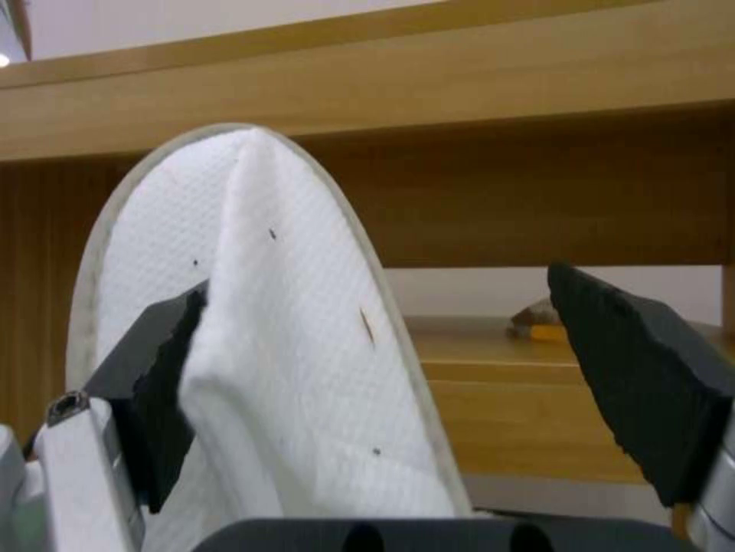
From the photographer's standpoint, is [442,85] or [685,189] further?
[685,189]

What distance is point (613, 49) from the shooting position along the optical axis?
1.188 feet

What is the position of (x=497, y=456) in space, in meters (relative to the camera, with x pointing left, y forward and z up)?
(-0.129, 0.367, -0.139)

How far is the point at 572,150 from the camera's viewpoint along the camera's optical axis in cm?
65.4

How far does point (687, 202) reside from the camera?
62.8 cm

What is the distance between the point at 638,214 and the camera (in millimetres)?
639

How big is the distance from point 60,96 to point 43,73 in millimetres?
34

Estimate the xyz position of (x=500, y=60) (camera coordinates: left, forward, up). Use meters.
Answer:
(-0.136, 0.379, 0.162)

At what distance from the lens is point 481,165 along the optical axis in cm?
68.1

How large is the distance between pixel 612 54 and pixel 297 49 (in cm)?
32.7

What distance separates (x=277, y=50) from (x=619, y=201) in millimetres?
598

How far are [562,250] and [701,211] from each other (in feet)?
0.753

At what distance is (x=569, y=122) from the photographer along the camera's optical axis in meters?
0.377

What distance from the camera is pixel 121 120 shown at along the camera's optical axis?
458 mm

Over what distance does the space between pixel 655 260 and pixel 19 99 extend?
3.234ft

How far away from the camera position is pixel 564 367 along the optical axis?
14.20 inches

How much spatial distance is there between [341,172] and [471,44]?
374 mm

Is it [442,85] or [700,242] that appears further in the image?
[700,242]

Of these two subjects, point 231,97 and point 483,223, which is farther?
point 483,223

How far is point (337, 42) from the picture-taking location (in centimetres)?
40.6

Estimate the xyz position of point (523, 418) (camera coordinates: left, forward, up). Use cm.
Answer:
(-15.4, 36.6, -11.1)
